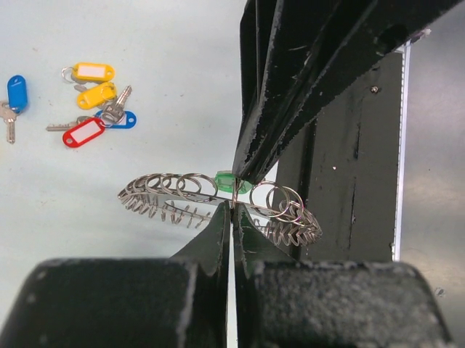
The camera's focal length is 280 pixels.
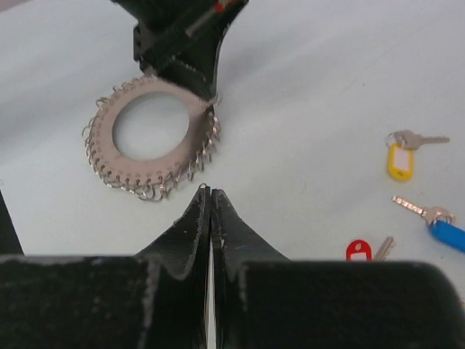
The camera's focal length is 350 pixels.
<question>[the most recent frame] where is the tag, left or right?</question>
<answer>right</answer>
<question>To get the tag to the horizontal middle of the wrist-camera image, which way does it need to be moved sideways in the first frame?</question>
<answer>right</answer>
